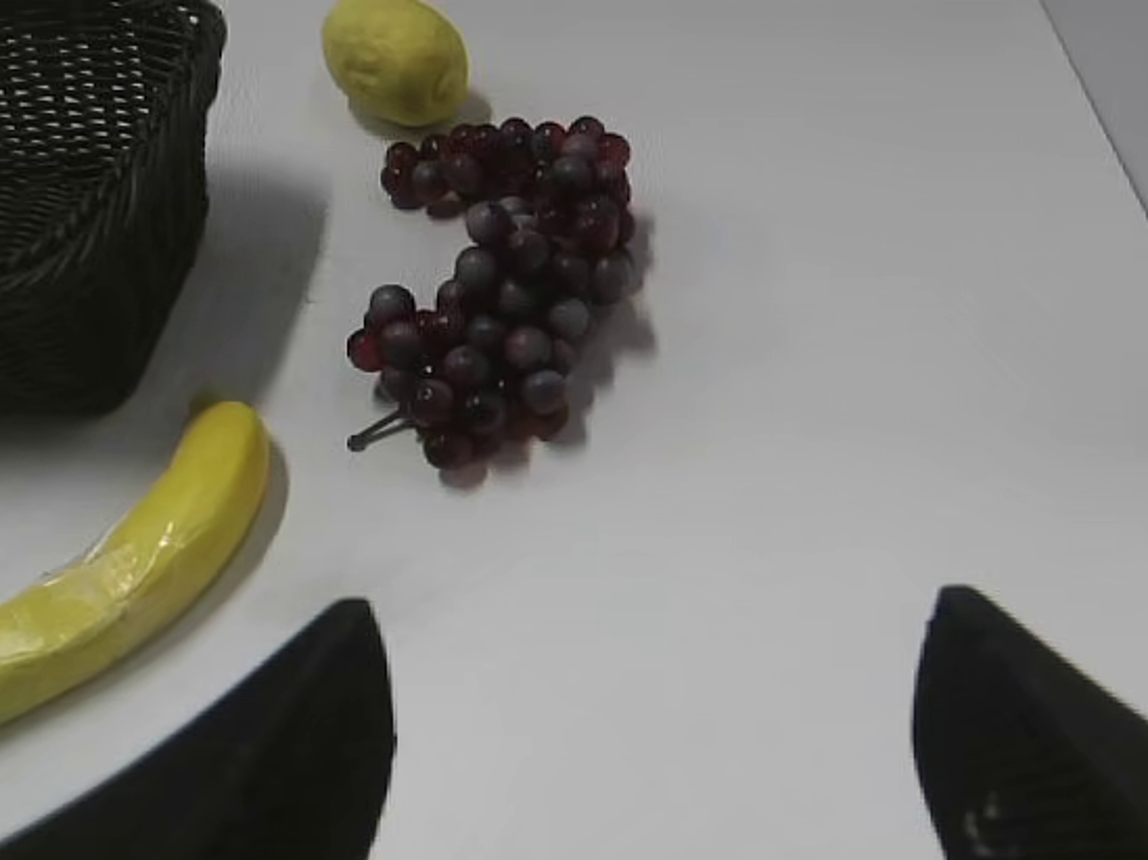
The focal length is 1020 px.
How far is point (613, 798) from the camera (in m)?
0.324
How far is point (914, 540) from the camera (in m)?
0.379
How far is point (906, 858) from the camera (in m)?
0.314
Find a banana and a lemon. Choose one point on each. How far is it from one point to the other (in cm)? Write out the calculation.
Banana: pixel (132, 568), depth: about 33.9 cm
Lemon: pixel (396, 59), depth: about 47.1 cm
Difference in the image plane: about 22.5 cm
Depth difference = 47.1 - 33.9 = 13.2 cm
Total distance = sqrt(difference in the image plane^2 + depth difference^2) = sqrt(22.5^2 + 13.2^2) = 26.1 cm
